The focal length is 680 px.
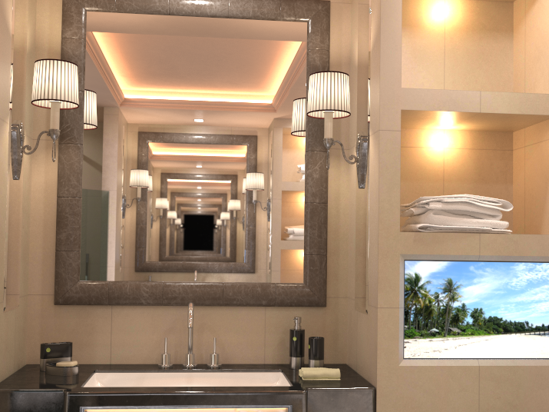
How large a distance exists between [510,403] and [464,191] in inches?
34.9

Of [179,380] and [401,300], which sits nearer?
[401,300]

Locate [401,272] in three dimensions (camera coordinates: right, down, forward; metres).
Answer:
(0.46, 0.24, 2.46)

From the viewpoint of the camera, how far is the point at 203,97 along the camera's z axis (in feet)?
9.47

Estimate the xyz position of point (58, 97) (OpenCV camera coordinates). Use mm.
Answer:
(-794, -400, 2511)

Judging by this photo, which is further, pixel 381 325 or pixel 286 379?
pixel 286 379

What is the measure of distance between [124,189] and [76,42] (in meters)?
0.63

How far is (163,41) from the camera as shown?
288cm

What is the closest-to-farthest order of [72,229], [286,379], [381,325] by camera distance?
[381,325]
[286,379]
[72,229]

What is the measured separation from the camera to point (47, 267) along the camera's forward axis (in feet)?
9.16

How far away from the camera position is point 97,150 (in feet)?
9.27

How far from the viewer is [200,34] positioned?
2.90 metres

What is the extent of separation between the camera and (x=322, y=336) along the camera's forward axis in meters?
2.90

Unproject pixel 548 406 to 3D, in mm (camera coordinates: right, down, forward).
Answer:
(1003, 732, 2482)

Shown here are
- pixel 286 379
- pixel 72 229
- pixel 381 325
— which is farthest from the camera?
pixel 72 229

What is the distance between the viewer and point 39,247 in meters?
2.80

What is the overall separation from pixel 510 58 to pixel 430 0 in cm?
42

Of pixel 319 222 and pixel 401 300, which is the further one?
pixel 319 222

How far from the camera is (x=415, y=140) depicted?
9.43 feet

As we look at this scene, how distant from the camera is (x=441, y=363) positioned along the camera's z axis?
2.45m

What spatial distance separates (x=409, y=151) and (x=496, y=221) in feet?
1.70

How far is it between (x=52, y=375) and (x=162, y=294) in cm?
53

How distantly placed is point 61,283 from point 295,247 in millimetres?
973
